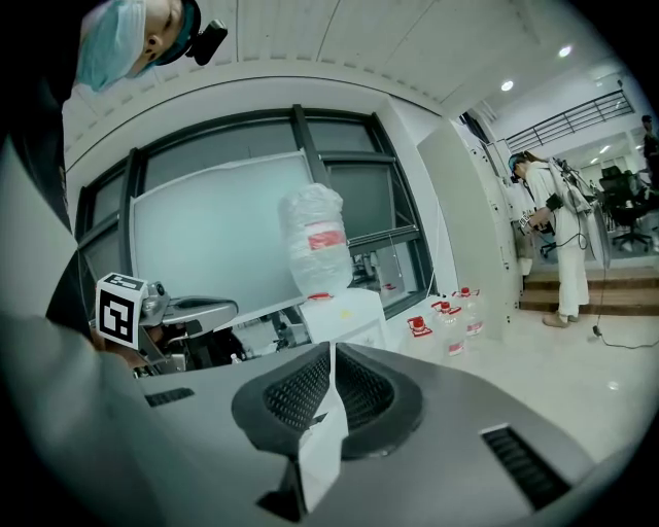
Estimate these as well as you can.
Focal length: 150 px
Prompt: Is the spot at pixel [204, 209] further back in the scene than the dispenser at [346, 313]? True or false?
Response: True.

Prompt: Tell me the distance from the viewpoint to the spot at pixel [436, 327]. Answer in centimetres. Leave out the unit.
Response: 97.0

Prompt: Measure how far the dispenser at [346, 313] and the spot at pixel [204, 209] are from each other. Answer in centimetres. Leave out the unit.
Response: 135.8

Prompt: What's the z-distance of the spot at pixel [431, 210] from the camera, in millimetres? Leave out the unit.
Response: 1344

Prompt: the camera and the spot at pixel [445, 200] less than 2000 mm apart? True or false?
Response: True.

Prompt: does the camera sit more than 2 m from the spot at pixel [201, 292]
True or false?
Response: False.

